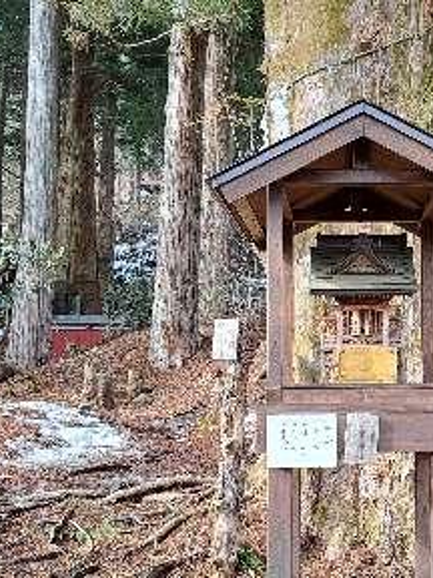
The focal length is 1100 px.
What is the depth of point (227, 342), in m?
4.469
